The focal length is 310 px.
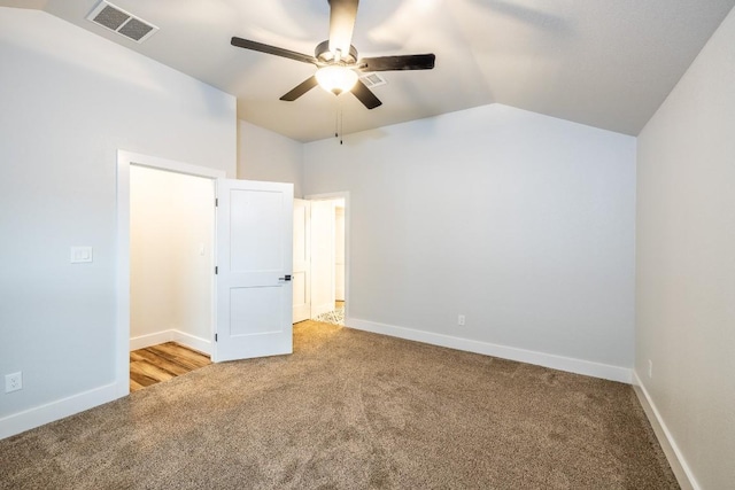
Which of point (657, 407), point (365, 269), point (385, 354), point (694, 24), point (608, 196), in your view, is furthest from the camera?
point (365, 269)

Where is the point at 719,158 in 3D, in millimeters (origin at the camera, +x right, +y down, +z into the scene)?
(1728, -423, 1534)

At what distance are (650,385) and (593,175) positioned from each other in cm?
198

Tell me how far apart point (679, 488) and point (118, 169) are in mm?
4455

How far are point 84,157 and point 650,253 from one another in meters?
4.66

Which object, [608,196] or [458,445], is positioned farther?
[608,196]

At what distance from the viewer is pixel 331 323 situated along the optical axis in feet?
16.8

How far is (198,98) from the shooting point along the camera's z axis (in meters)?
3.24

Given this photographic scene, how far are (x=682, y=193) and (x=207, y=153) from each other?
13.1ft

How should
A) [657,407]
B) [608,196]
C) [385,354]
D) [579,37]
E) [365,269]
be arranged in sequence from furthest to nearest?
[365,269], [385,354], [608,196], [657,407], [579,37]

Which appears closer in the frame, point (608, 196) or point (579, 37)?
point (579, 37)

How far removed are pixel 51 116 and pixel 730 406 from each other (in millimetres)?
4376

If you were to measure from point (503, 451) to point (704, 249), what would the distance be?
5.43 feet

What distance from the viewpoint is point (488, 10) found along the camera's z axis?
199cm

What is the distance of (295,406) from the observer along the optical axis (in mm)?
2578

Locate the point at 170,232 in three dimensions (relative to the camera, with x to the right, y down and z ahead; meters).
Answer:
(-2.66, -0.17, 4.22)

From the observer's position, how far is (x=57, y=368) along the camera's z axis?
2.37 m

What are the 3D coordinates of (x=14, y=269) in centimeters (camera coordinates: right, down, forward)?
(-245, 17, 217)

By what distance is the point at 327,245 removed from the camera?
5.78m

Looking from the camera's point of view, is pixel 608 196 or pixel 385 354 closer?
pixel 608 196

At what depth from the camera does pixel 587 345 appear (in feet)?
10.7

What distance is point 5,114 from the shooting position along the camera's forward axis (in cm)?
212

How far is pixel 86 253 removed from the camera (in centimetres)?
250
